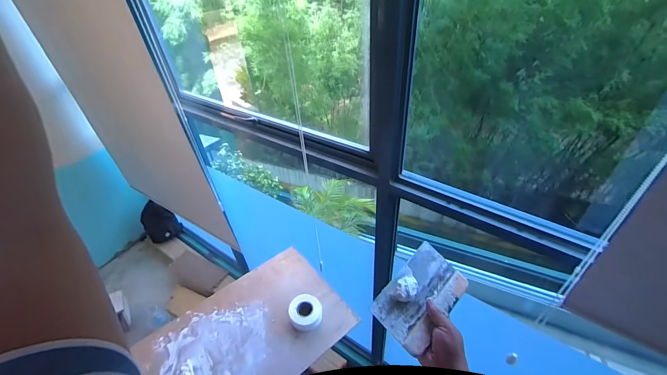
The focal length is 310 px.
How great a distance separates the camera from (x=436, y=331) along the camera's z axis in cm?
54.2

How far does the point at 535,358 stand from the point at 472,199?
69.2 centimetres

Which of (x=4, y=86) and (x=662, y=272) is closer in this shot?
(x=4, y=86)

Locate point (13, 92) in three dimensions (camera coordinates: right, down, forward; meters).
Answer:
(-0.240, -0.071, 0.228)

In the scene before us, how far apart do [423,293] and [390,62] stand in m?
0.601

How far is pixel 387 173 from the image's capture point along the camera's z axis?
106.0 cm

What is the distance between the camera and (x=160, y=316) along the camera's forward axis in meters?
2.352

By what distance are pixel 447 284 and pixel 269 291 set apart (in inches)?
28.38

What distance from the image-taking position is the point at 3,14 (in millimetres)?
1858

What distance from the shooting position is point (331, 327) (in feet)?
3.432

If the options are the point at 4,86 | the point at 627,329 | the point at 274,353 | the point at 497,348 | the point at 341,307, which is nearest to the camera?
the point at 4,86

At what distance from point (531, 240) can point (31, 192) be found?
1.057 metres

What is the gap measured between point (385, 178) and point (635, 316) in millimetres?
721

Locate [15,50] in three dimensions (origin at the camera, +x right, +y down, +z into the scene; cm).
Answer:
(-205.0, -88.7, 196.4)

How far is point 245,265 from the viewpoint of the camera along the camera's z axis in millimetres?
2636

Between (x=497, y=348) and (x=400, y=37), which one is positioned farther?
(x=497, y=348)

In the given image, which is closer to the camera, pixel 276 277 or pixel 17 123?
pixel 17 123

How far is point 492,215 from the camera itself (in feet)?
3.163

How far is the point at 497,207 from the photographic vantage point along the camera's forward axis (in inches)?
37.58

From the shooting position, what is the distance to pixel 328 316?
1.067 meters

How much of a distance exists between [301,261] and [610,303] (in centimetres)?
96.2

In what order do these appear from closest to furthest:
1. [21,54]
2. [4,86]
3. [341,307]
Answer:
[4,86]
[341,307]
[21,54]

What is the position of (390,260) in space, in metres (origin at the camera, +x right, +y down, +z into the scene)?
(0.250, 0.316, 1.339)
